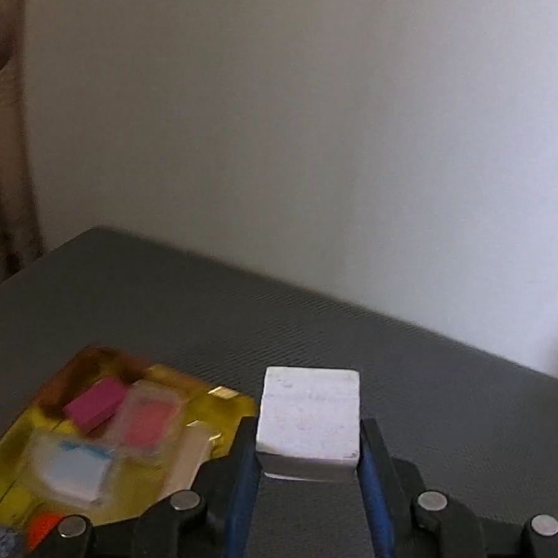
Query: Estimate the white block at pixel <310, 419>'s real width, not how big it looks in the image.
Result: 31 millimeters
Query: Any idea how far the white block at pixel <310, 419> is from the magenta block at pixel <95, 401>?
Result: 295 millimeters
Query: What's the z-distance of the white block at pixel <310, 419> from the camera?
Result: 115 millimeters
